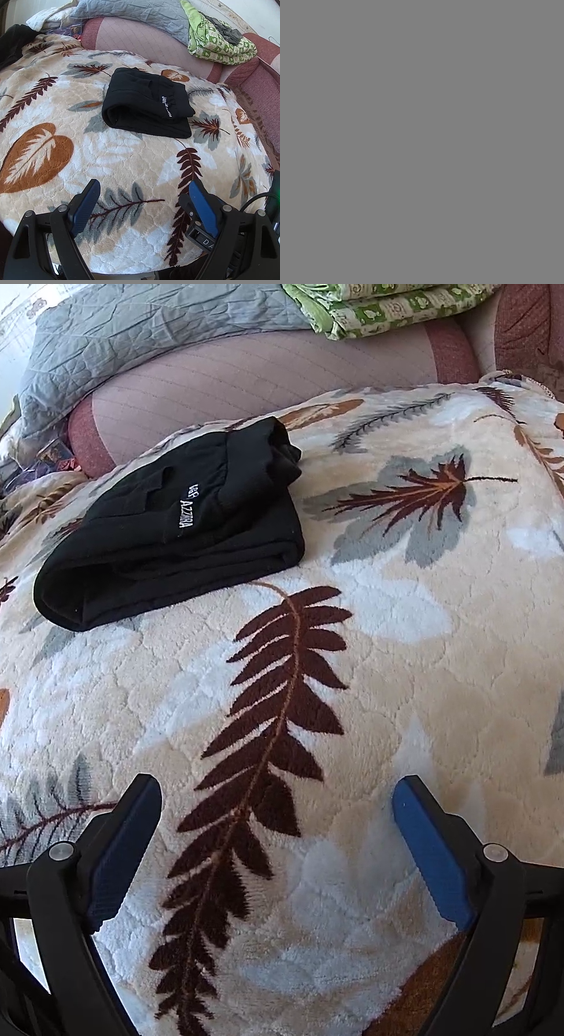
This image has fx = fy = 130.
### Estimate how far from the lens the leaf-patterned blanket located at x=80, y=150 is. Reply in plain English.
Approximately 18.7 cm.

### What is the Euclidean distance between the leaf-patterned blanket located at x=80, y=150 and the green patterned folded cloth located at x=220, y=43? Reply in plain English.
Best guess: 66.6 cm.

### How far does the camera sit from the spot at x=78, y=143? Reply in plain English.
About 19.2 cm from the camera.

### Which one is more in the foreground, the green patterned folded cloth located at x=220, y=43 or the black pants located at x=145, y=103? Reply in plain English.
The black pants is closer to the camera.

### Which is at less depth: the spot at x=236, y=73 or the spot at x=64, y=136? Reply in plain English.
The spot at x=64, y=136, it seems.

### Please tell me the depth of the spot at x=254, y=175 as seen from the camera. Reply in plain English.
It's about 26.8 cm away.

### From the camera, how far is the spot at x=173, y=220? Reply in plain English.
16.1 cm.

### Where along the depth axis is the spot at x=220, y=67, counting from the camera? Reply in plain English.
The camera is 58.1 cm from the spot at x=220, y=67.

